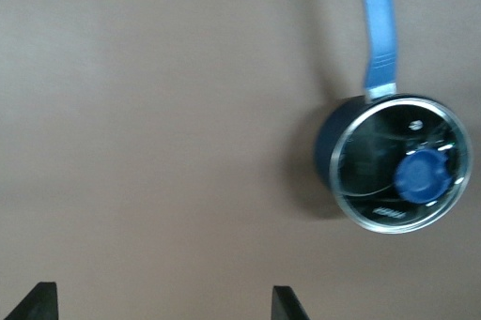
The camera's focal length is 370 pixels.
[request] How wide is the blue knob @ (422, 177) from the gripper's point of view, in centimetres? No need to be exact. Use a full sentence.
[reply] The real width of the blue knob @ (422, 177) is roughly 6 centimetres.
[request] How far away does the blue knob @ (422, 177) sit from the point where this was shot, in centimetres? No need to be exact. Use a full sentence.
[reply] Seen from the camera, the blue knob @ (422, 177) lies at a depth of 41 centimetres.
